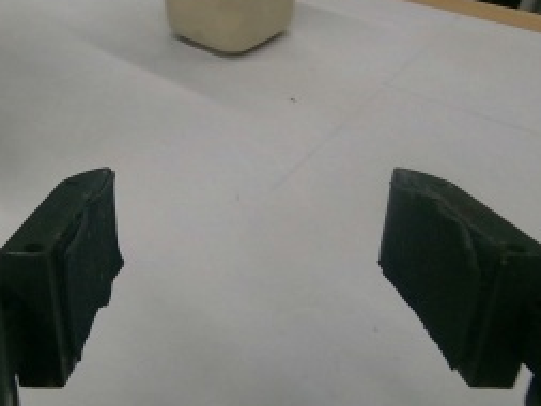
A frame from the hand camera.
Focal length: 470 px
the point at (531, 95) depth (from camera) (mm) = 317
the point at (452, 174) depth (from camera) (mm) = 254
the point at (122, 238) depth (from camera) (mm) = 207
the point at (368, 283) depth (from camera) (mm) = 200
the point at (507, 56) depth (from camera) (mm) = 356
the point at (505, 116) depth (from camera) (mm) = 297
